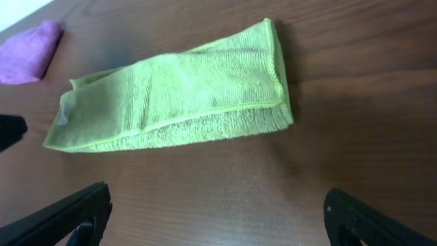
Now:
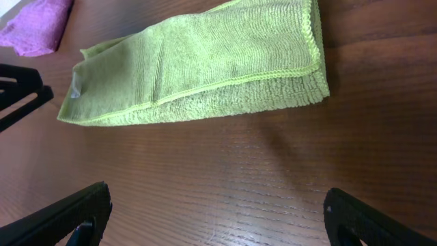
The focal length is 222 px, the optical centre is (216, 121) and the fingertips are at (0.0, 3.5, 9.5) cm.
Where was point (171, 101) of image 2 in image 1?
[158, 128]
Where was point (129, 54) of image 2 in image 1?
[119, 85]
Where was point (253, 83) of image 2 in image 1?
[230, 113]
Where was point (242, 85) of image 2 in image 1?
[221, 114]
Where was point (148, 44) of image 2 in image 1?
[137, 77]
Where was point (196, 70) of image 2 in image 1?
[181, 101]
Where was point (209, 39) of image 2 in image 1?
[192, 75]
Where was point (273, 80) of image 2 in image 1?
[247, 110]
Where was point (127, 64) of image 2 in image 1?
[116, 94]
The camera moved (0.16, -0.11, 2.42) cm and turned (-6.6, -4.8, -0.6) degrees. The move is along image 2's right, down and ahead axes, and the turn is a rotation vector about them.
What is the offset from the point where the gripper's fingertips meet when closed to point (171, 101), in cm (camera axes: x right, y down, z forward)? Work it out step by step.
In image 1: (158, 128)
Lens distortion: small
With the camera's turn undone = (158, 128) rotated by (6.6, 4.8, 0.6) degrees = (177, 102)
Shift in x = 177 - 171 = 6 px, too small to triangulate
Estimated depth ≈ 20.0 cm
Right of the camera = (x - centre x) × depth / focal length = (171 - 216) × 20.0 / 222 = -4.1 cm
Down from the camera = (y - centre y) × depth / focal length = (101 - 121) × 20.0 / 222 = -1.8 cm
Offset = (right, down, depth) - fingertips = (-4.1, -1.8, 20.0) - (0.0, 3.5, 9.5) = (-4.1, -5.3, 10.5) cm
Between the fingers? no
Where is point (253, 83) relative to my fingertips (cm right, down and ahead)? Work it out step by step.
In image 1: (230, 113)
Lens distortion: small
With the camera's turn undone = (230, 113) rotated by (6.6, 4.8, 0.6) degrees = (249, 87)
Shift in x = 249 - 253 = -4 px, too small to triangulate
Estimated depth ≈ 15.6 cm
Right of the camera = (x - centre x) × depth / focal length = (253 - 216) × 15.6 / 222 = 2.6 cm
Down from the camera = (y - centre y) × depth / focal length = (83 - 121) × 15.6 / 222 = -2.7 cm
Offset = (right, down, depth) - fingertips = (2.6, -2.7, 15.6) - (0.0, 3.5, 9.5) = (2.6, -6.2, 6.1) cm
Between the fingers? no
